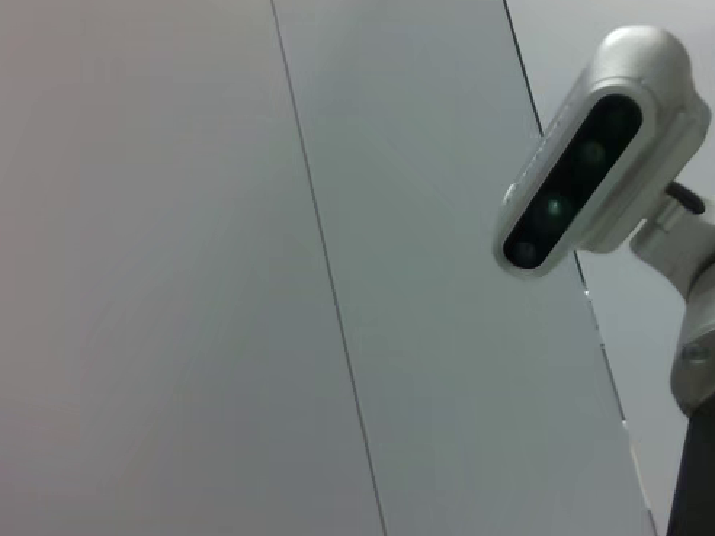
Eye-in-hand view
Under 920 mm from the camera, point (64, 247)?
1: No 2: Yes
Answer: 2
What's the camera's distance to point (410, 183)?
1: 435 mm 2: 245 mm 3: 773 mm
Answer: 3
Give the depth of point (311, 150) relative to the camera.
1: 368 mm 2: 688 mm
Answer: 2
Check: point (74, 95) nearer than 260 mm to camera?
1: Yes 2: No
Answer: 2
Using depth, how far is point (138, 513) from point (410, 183)?
1: 397 mm 2: 757 mm
Answer: 1
